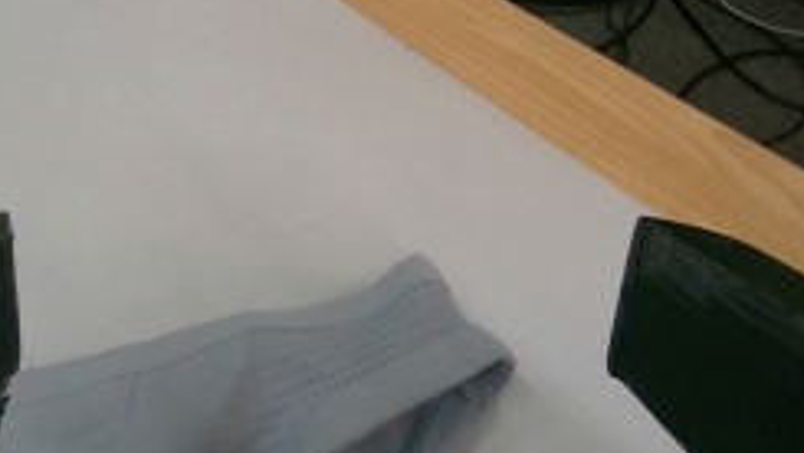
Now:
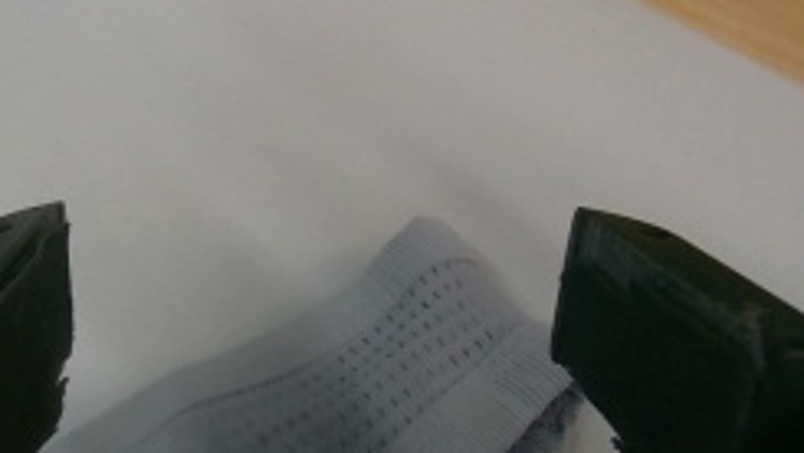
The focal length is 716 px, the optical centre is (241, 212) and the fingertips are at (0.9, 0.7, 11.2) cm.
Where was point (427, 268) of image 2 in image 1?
[417, 282]
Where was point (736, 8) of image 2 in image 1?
[631, 168]
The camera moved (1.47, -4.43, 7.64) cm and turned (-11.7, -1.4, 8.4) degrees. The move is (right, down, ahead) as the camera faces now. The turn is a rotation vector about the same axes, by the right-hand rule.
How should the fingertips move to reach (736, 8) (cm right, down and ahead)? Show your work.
Same point in image 1: (631, 168)
Lens distortion: small
With the camera's turn undone = (631, 168) rotated by (11.7, 1.4, -8.4) degrees = (649, -46)
Disparity in x = 649 − 736 = -87 px
Pixels from centre = 649 − 241 = 408 px
Depth = (focal length × move right − pixels from centre × move ahead) / disparity = (716 × 1.47 − 408 × 7.64) / (-87) = (1052.52 − 3117.12) / (-87) = -2064.6 / (-87) = 23.7 cm
Right of the camera ≈ 16.5 cm
Down from the camera ≈ -6.9 cm
From the fingertips = (right, down, depth) − fingertips = (16.5, -6.9, 23.7) − (0.9, 0.7, 11.2) = (15.6, -7.6, 12.5) cm
Between the fingers? no
